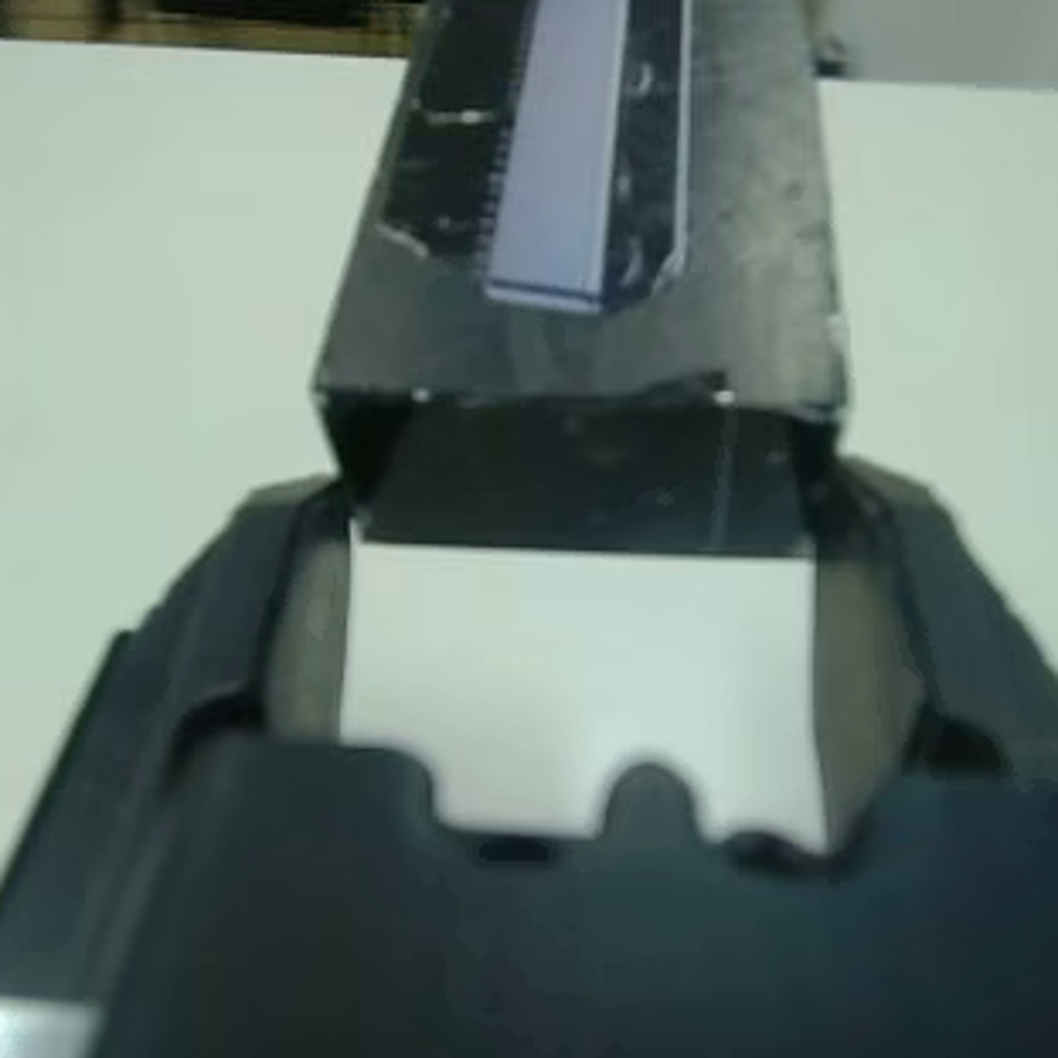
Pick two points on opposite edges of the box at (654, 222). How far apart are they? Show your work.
Real size ≈ 5.4 cm
Endpoints: (362, 222), (828, 222)
Size in pixels = 828 − 362 = 466 px
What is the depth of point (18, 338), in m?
0.366
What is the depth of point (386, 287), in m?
0.110
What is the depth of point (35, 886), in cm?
6.4
